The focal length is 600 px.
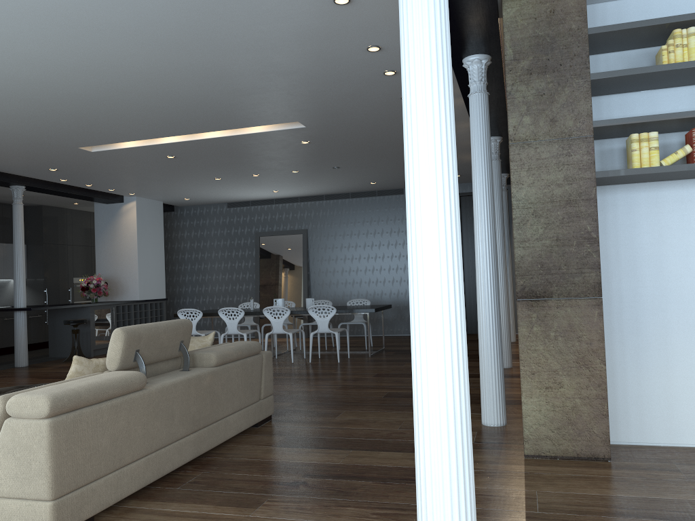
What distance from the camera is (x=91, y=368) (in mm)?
3557

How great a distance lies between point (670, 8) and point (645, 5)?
0.50 feet

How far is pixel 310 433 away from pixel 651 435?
7.86 ft

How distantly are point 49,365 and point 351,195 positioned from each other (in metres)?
6.45

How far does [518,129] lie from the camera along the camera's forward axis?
12.7 ft

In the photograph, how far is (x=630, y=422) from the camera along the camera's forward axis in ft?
13.2

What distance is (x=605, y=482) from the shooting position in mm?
3313

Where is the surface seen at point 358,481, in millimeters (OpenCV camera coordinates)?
(61, 1285, 3500)

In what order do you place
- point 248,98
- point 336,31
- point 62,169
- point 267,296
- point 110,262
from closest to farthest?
point 336,31
point 248,98
point 62,169
point 110,262
point 267,296

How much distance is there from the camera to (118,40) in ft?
14.5

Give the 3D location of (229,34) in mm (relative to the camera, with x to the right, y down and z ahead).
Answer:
(-858, -1650, 4388)

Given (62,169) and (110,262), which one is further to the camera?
(110,262)

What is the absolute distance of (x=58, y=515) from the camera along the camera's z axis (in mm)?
2768

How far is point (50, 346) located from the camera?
10.8 m

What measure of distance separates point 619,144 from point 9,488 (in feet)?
13.4

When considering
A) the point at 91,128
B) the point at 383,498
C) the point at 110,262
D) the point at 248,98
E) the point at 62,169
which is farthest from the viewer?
the point at 110,262

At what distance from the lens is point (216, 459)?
4049 mm

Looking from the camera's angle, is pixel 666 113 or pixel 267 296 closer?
pixel 666 113

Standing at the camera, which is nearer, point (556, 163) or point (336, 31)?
point (556, 163)

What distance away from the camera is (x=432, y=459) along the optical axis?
183 cm

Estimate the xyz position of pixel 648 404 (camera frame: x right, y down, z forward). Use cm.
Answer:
(199, 95, 398)

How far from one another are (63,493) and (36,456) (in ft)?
0.72

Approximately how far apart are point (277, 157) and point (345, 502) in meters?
6.34
